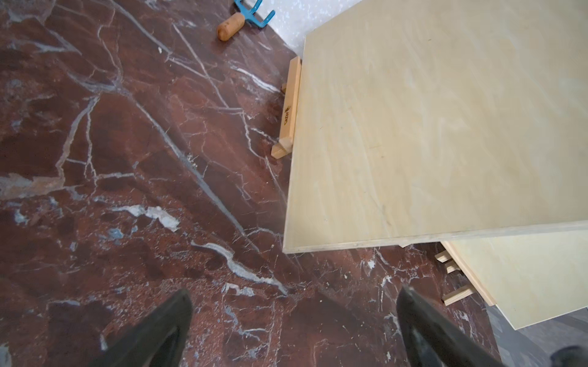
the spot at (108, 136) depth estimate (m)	0.201
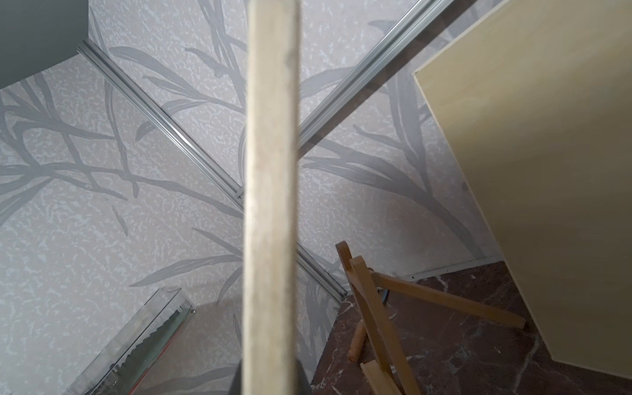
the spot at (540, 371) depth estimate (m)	0.415
